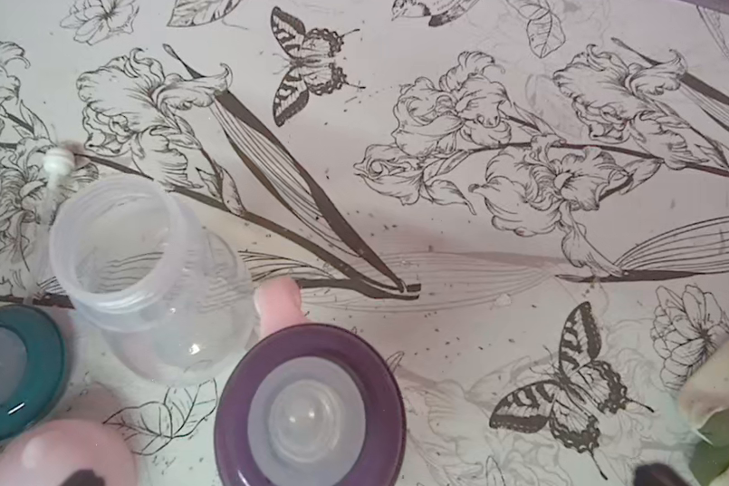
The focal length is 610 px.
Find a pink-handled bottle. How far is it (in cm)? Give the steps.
Pixel: (312, 413)
Opposite edges: (215, 453), (402, 460)
Size in pixels = sqrt((402 - 215)^2 + (460 - 453)^2) = 187 px
True size ≈ 6.3 cm
Depth = focal length * true size / size in pixels = 610 * 6.3 / 187 = 20.6 cm
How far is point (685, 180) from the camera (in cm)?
41.1
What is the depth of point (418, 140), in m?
0.422
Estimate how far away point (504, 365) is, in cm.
35.9
